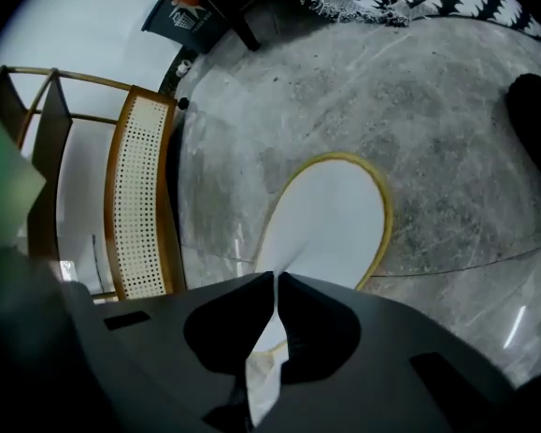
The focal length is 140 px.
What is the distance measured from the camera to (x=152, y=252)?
0.279 metres

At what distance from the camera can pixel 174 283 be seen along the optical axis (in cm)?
30.8

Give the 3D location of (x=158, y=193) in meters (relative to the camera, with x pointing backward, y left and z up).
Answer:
(-0.284, 0.266, 0.051)

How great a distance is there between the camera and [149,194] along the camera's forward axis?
0.876 feet

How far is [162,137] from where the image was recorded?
27.2 cm

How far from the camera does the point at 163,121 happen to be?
26.5 cm

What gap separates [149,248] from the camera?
0.275 meters

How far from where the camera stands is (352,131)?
0.129m

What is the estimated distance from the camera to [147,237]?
0.270 meters

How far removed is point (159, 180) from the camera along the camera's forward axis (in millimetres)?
283

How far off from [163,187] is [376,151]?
0.411 metres

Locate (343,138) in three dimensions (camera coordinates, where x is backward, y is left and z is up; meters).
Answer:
(-0.133, -0.082, 0.086)

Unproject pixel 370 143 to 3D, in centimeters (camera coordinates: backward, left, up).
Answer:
(-12.2, -11.0, 7.9)
